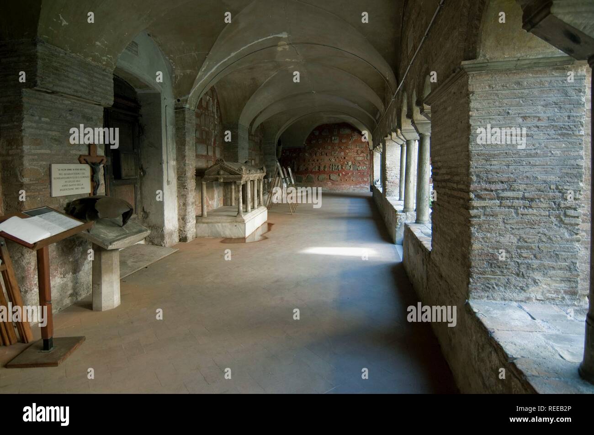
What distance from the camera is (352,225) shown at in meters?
11.7

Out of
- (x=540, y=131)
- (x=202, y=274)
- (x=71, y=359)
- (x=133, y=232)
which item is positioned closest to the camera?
(x=540, y=131)

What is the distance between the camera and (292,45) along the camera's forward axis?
965cm

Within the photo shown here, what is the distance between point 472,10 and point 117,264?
5074 millimetres

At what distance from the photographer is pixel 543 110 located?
114 inches

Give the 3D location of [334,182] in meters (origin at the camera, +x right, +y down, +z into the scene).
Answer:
(2.80, -2.65, 26.69)

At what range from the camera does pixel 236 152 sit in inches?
503

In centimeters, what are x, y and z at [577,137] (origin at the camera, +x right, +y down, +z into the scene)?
(223, -64, 282)

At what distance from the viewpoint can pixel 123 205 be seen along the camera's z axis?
16.6 ft

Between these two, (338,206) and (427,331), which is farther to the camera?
(338,206)

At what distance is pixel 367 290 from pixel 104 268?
12.6ft

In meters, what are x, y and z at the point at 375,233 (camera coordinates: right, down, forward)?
(2.30, 0.48, 10.36)

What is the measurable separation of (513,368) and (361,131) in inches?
969

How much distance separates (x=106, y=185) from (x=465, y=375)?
721cm

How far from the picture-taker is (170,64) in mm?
8617

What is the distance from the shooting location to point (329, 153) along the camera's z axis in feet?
86.4

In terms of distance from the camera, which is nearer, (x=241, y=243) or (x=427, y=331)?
(x=427, y=331)

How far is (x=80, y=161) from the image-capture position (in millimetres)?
5316

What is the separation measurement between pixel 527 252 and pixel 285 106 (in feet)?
49.3

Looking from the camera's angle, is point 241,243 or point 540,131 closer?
point 540,131

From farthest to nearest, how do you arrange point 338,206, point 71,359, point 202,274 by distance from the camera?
point 338,206 > point 202,274 > point 71,359

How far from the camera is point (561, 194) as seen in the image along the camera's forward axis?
2.87 meters

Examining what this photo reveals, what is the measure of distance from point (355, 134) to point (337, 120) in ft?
5.50
